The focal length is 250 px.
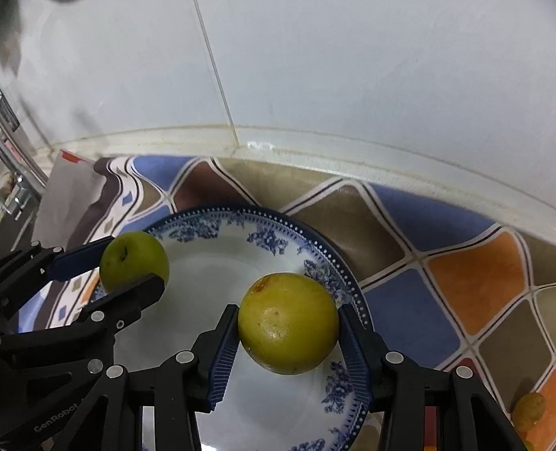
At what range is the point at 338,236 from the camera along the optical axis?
6.40 inches

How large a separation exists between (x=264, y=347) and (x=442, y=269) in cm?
12.7

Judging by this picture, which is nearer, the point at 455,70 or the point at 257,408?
the point at 455,70

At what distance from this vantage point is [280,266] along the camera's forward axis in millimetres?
162

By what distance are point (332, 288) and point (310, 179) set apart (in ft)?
0.225

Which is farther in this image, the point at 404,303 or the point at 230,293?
the point at 230,293

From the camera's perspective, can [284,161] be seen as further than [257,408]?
Yes

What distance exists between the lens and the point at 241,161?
172 millimetres

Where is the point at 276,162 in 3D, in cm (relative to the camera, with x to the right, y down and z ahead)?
(-0.1, -4.2, 16.4)

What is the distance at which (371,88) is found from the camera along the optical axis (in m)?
0.114

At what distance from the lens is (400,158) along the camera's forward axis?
5.52 inches

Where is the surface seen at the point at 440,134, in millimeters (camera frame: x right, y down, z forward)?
(93, -55, 115)

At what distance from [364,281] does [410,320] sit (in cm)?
4.1

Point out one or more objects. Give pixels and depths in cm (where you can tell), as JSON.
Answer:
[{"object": "pale raised ledge", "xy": [366, 148], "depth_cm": 14.7}, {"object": "small yellowish fruit", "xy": [529, 411]}, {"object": "orange-brown blemish", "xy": [259, 286]}]

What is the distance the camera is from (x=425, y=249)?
14.0cm

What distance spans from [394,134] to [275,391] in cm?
16.7

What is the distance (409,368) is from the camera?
6.1 centimetres

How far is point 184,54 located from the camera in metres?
0.131
